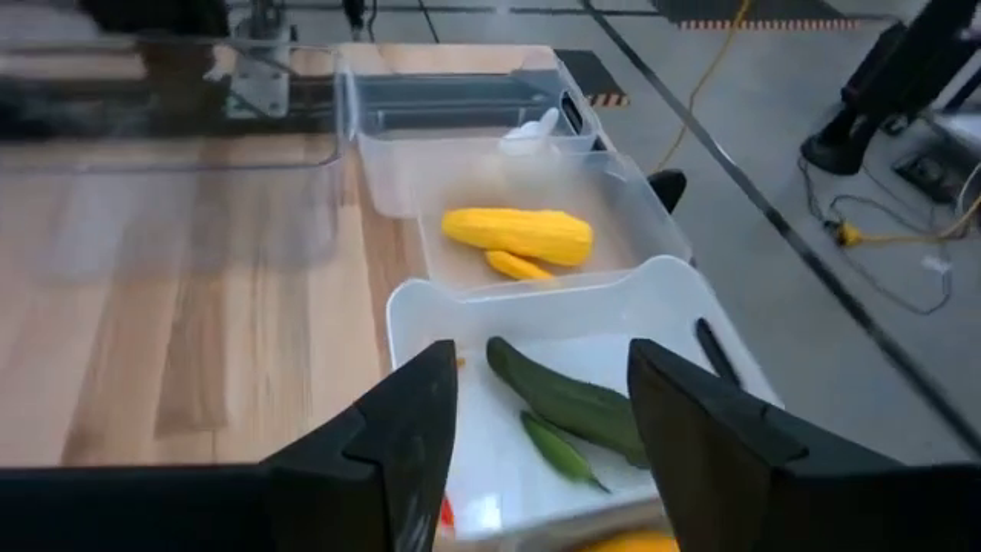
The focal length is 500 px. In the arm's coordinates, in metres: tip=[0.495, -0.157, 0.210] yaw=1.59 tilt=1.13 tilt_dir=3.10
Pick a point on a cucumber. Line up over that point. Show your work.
Cucumber: pixel (575, 402)
Going straight down, the gripper lands: below the image
Gap right in the image ≈ 0.060 m
Gap up in the image ≈ 0.093 m
Image right, in the arm's axes = (cos(yaw), sin(yaw)) = (cos(1.59), sin(1.59)) = (-0.019, 1.000)
Image up, in the arm's axes = (-sin(yaw), cos(yaw)) = (-1.000, -0.019)
Move = gap right × image right + gap up × image up = 0.060 × (-0.019, 1.000) + 0.093 × (-1.000, -0.019) = (-0.094, 0.058) m
Target = tip + move = (0.495, -0.157) + (-0.094, 0.058) = (0.401, -0.099) m
Length of the move = √((-0.094)² + 0.058²) = 0.110 m
Lined up to begin with (within 0.02 m)? 0.110 ≥ 0.02, so no
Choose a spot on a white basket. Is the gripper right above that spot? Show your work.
White basket: pixel (446, 308)
Going straight down, the gripper lands: below the image
Gap right in the image ≈ -0.022 m
Gap up in the image ≈ 0.137 m
Image right, in the arm's axes = (cos(yaw), sin(yaw)) = (cos(1.59), sin(1.59)) = (-0.019, 1.000)
Image up, in the arm's axes = (-sin(yaw), cos(yaw)) = (-1.000, -0.019)
Move = gap right × image right + gap up × image up = -0.022 × (-0.019, 1.000) + 0.137 × (-1.000, -0.019) = (-0.137, -0.025) m
Target = tip + move = (0.495, -0.157) + (-0.137, -0.025) = (0.358, -0.182) m
Length of the move = √((-0.137)² + (-0.025)²) = 0.139 m
Lined up (within 0.02 m)? 0.139 ≥ 0.02, so no
